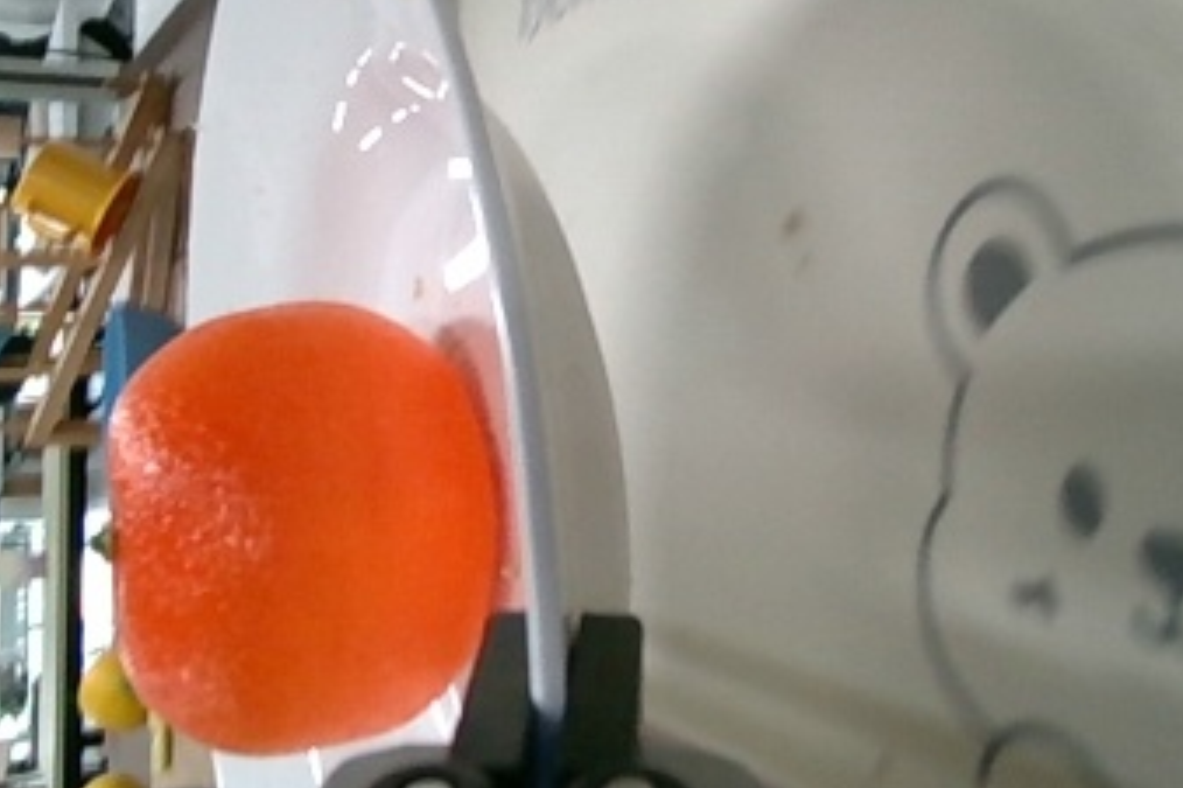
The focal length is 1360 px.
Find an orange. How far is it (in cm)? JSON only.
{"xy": [295, 446], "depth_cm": 19.2}
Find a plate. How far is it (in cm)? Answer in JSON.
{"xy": [351, 166], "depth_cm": 26.2}
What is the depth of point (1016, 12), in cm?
22.3
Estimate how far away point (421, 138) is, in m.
0.24
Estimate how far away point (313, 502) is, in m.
0.19
